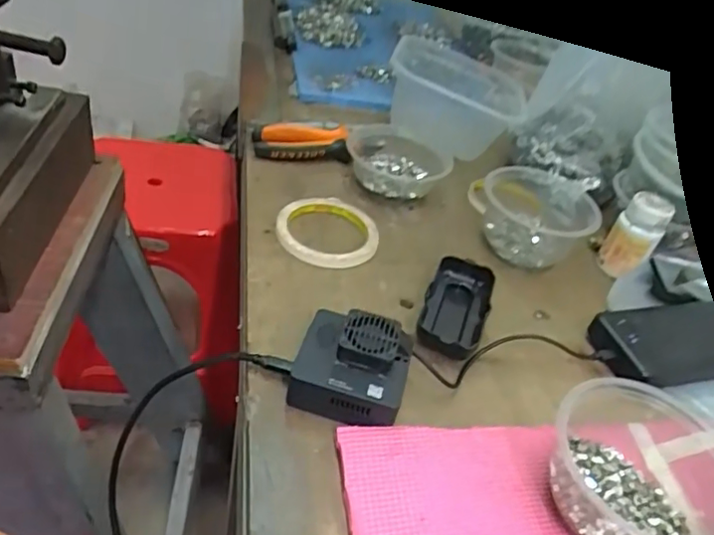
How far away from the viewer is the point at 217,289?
954mm

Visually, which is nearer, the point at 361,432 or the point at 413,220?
the point at 361,432

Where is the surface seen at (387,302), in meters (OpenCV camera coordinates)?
(0.026, 0.031, 0.508)

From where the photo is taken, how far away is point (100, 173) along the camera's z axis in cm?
62.7

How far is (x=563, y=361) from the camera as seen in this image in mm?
487

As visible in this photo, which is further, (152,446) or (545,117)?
(152,446)

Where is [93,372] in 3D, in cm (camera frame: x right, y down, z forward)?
(-45.7, 18.2, 102.1)

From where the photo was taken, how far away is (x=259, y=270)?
50.9 cm

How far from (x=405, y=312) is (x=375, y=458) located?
0.156 metres

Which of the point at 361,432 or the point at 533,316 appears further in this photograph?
the point at 533,316

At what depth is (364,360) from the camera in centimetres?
40.6

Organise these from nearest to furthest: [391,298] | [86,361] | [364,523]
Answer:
[364,523] < [391,298] < [86,361]

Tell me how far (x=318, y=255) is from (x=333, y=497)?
0.229 meters

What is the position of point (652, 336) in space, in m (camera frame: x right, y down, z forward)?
(0.249, 0.058, 0.494)

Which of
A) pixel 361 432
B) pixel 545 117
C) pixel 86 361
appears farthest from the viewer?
pixel 86 361

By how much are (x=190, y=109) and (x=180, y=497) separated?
1018 mm

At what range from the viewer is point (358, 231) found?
0.579m

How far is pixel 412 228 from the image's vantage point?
23.80 inches

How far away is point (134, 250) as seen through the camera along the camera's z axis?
28.32 inches

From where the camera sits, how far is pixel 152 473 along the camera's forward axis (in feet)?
3.588

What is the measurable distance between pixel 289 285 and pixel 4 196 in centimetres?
24.5

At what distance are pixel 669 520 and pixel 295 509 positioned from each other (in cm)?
23.5

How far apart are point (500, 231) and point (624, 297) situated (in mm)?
136
